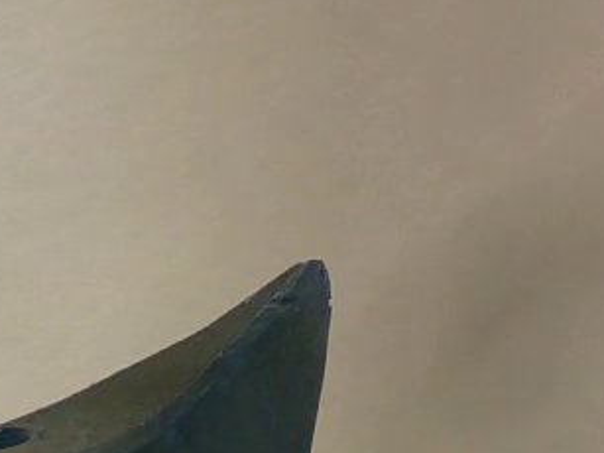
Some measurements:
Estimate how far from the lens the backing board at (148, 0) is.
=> 223 millimeters.
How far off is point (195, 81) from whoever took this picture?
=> 225 millimeters.
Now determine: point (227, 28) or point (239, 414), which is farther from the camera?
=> Point (227, 28).
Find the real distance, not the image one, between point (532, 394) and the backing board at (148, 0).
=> 146 millimeters.
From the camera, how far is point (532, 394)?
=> 235 millimeters.
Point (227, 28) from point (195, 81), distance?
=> 16 millimeters.
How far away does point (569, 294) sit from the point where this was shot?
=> 232 millimeters.
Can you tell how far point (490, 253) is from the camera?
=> 231 millimeters.
